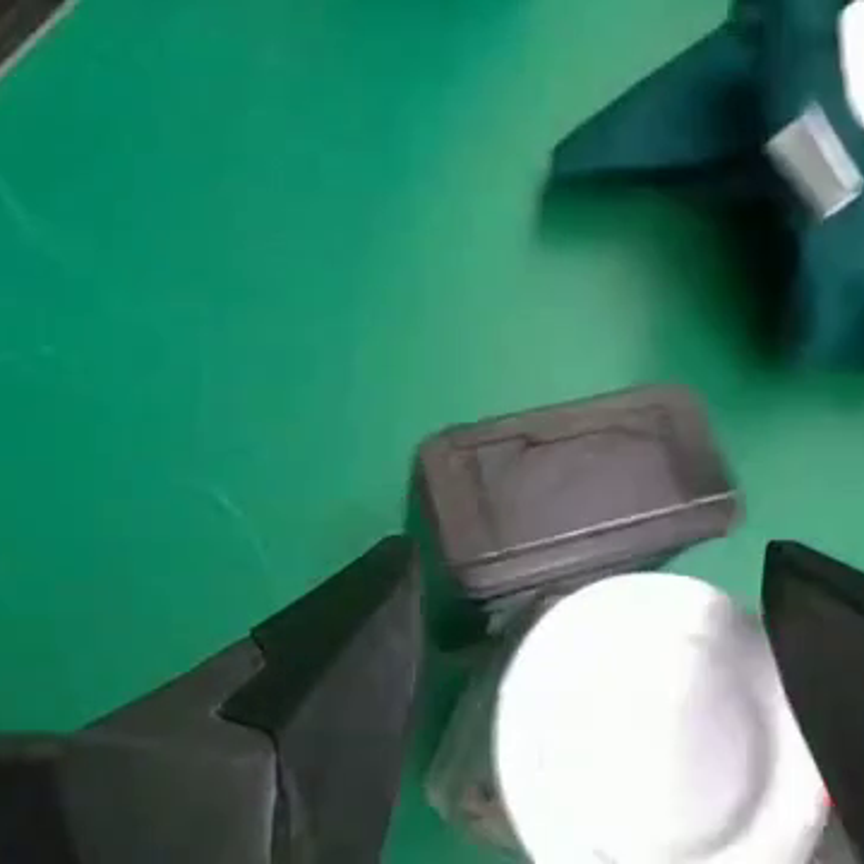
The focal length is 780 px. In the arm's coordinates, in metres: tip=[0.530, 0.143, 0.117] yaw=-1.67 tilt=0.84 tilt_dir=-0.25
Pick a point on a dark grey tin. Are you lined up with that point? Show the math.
Dark grey tin: at (574, 490)
Going straight down, the gripper lands at: (604, 568)
Error right in the picture ≈ 0.002 m
Error up in the picture ≈ 0.022 m
Picture right, in the arm's axes = (cos(yaw), sin(yaw)) = (cos(-1.67), sin(-1.67)) = (-0.099, -0.995)
Picture up, in the arm's axes = (-sin(yaw), cos(yaw)) = (0.995, -0.099)
Move = error right × picture right + error up × picture up = 0.002 × (-0.099, -0.995) + 0.022 × (0.995, -0.099) = (0.022, -0.004) m
New position = tip + move = (0.530, 0.143) + (0.022, -0.004) = (0.552, 0.139) m
Distance to move = √(0.022² + (-0.004)²) = 0.022 m
Lined up (within 0.02 m)? 0.022 ≥ 0.02, so no
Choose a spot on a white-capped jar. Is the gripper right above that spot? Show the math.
White-capped jar: at (649, 718)
Going straight down, the gripper lands at: (604, 568)
Error right in the picture ≈ 0.006 m
Error up in the picture ≈ -0.020 m
Picture right, in the arm's axes = (cos(yaw), sin(yaw)) = (cos(-1.67), sin(-1.67)) = (-0.099, -0.995)
Picture up, in the arm's axes = (-sin(yaw), cos(yaw)) = (0.995, -0.099)
Move = error right × picture right + error up × picture up = 0.006 × (-0.099, -0.995) + (-0.020) × (0.995, -0.099) = (-0.020, -0.004) m
New position = tip + move = (0.530, 0.143) + (-0.020, -0.004) = (0.510, 0.139) m
Distance to move = √((-0.020)² + (-0.004)²) = 0.02040 m
Lined up (within 0.02 m)? 0.02040 ≥ 0.02, so no
